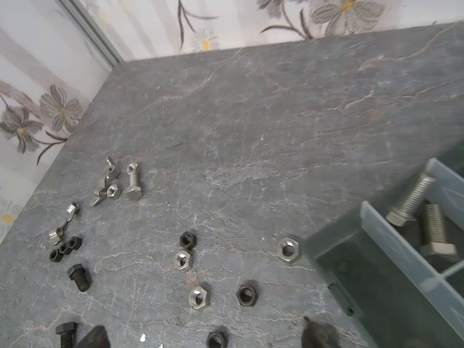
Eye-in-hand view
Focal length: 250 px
Question: A person stands in front of the camera, facing it. Which of their hands, right or left, is nearer to the screws seen at (79, 276)?
Answer: right

Question: Sliding the screws seen at (79, 276) straight sideways out of the frame, which way is the longer trip, left or right?
Answer: right

